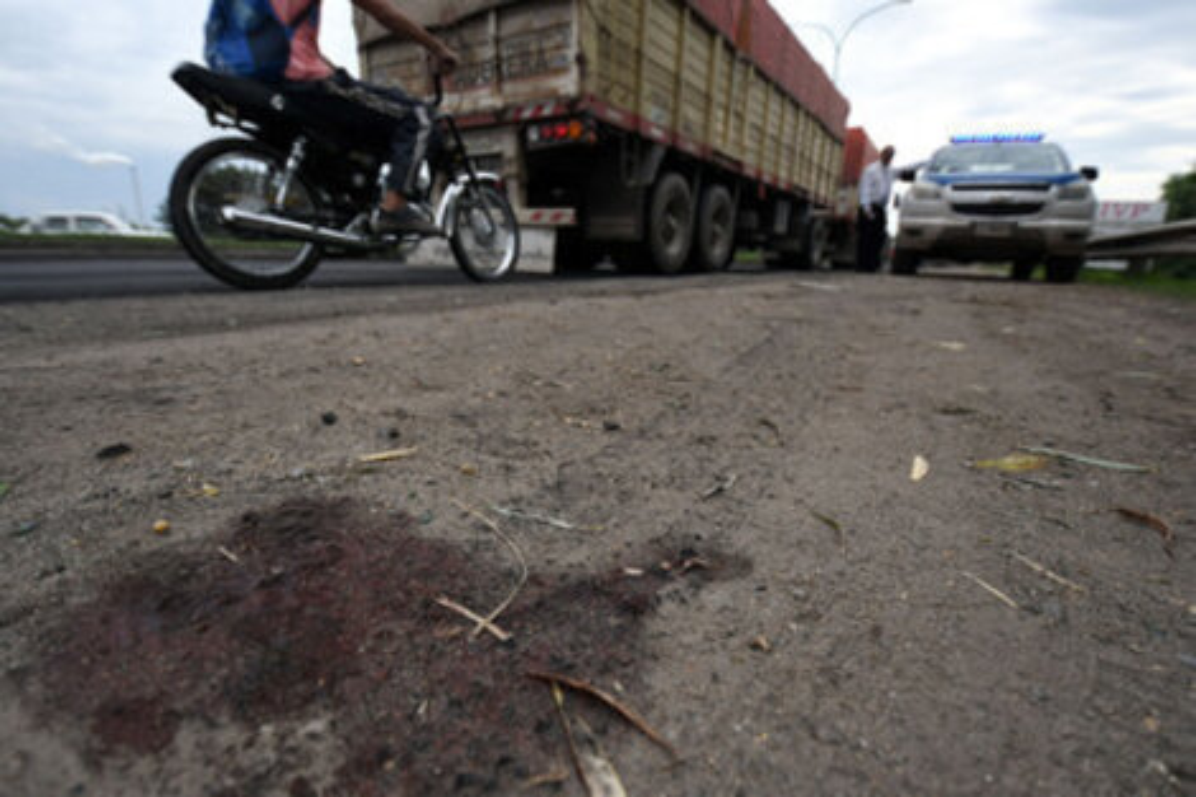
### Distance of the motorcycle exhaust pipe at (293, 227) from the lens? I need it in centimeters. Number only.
363.5

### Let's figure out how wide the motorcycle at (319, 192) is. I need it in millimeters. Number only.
814

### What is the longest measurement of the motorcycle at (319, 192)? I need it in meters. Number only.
1.754

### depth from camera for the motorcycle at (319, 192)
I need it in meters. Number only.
3.943

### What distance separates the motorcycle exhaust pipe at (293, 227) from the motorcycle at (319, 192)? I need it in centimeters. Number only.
40.5

